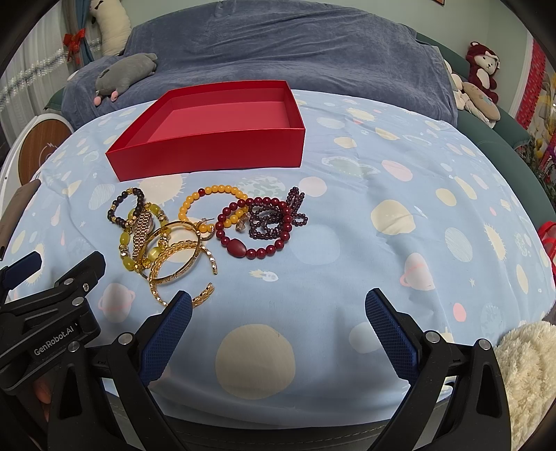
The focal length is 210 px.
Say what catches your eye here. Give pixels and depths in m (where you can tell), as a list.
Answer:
- empty red box (209, 156): 0.216 m
- orange bead bracelet (211, 190)
- red bead bracelet (257, 248)
- gold watch (141, 231): 0.169 m

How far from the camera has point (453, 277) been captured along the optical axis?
15.8 centimetres

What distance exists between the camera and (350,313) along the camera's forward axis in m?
0.14

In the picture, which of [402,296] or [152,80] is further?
[152,80]

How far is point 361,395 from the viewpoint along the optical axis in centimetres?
10.5

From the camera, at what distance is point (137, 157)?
20.0 centimetres

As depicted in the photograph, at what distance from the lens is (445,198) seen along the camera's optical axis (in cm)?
22.6

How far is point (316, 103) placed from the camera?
39.0 centimetres

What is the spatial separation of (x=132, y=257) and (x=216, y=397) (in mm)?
139

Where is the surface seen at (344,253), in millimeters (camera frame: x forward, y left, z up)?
(171, -53, -16)

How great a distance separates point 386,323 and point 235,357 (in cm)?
9.6

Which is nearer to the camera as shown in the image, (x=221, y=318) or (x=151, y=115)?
(x=221, y=318)

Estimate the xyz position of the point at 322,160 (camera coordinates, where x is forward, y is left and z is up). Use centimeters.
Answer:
(25.1, -5.3, 8.9)

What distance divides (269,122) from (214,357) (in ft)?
1.06

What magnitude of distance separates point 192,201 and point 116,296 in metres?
0.12

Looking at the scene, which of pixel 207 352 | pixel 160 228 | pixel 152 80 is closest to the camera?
pixel 207 352

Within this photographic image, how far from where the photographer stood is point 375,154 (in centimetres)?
27.2

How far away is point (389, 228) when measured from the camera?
0.18m
